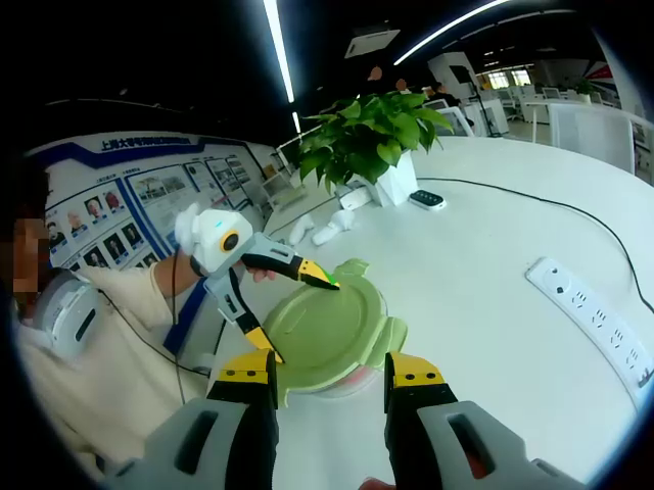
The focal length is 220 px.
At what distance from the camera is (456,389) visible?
161mm

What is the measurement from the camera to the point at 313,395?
230 millimetres

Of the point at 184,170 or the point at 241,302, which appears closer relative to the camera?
the point at 241,302

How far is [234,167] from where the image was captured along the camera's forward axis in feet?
13.917

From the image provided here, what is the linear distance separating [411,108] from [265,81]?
4.214 m

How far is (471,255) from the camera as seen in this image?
0.972 ft

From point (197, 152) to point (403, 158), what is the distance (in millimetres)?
3718

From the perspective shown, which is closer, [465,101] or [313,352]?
[313,352]

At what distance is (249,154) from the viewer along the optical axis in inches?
222.39

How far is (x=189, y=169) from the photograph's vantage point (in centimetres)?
241.9

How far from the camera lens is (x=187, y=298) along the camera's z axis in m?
1.675

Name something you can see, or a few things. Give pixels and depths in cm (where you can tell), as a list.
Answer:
- potted plant (373, 128): 36.8 cm
- person (112, 373)

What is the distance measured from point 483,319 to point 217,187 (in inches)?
150.27

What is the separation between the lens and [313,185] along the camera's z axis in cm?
142.1

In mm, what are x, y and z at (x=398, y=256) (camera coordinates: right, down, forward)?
(109, 10, 387)

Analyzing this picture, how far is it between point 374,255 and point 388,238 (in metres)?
0.057

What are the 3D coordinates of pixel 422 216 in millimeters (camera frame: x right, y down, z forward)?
(188, -77, 457)

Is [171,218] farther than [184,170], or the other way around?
[184,170]
